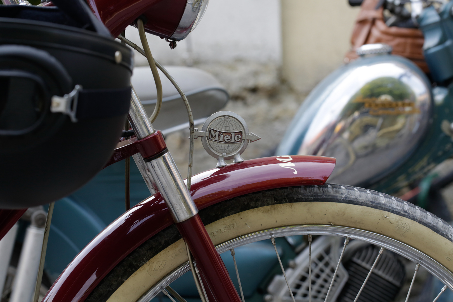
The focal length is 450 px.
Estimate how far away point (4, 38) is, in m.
0.39
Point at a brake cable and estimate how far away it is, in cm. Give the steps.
Position in the image: (186, 103)
Edges: (122, 35), (190, 190)
Size in the image = sqrt((190 - 122)**2 + (190 - 35)**2) = 169 px
Actual size ~ 22.2 cm
Distance = focal length * actual size / size in the image = 450 * 22.2 / 169 = 59.1 cm
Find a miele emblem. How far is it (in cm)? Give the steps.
Position in the image: (225, 136)
Edges: (209, 135), (242, 138)
Size in the image = sqrt((242 - 209)**2 + (138 - 135)**2) = 33 px
Actual size ~ 4.4 cm
Distance = focal length * actual size / size in the image = 450 * 4.4 / 33 = 60.0 cm
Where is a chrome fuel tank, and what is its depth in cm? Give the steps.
Position in the image: (363, 118)
Edges: (276, 153), (429, 81)
Size in the image = sqrt((429 - 276)**2 + (153 - 81)**2) = 169 px
Actual size ~ 40.3 cm
Distance = focal length * actual size / size in the image = 450 * 40.3 / 169 = 107.3 cm
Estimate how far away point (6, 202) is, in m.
0.43
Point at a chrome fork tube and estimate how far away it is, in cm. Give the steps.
Position in the image: (160, 169)
Edges: (132, 88), (186, 219)
Size in the image = sqrt((186 - 132)**2 + (219 - 88)**2) = 142 px
Actual size ~ 17.1 cm
Distance = focal length * actual size / size in the image = 450 * 17.1 / 142 = 54.2 cm
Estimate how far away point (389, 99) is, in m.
1.07
